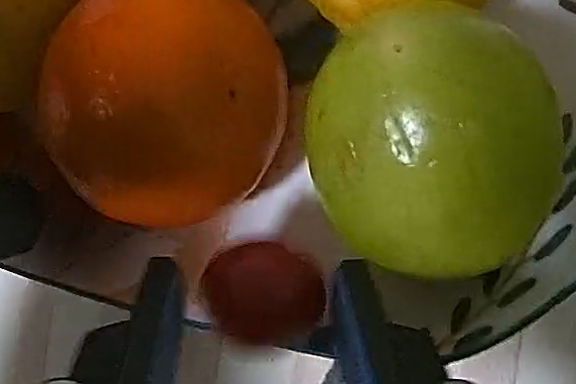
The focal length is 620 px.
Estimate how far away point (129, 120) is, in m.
0.132
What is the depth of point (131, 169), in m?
0.135
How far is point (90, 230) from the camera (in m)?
0.177
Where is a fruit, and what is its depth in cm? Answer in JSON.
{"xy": [435, 118], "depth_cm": 9.8}
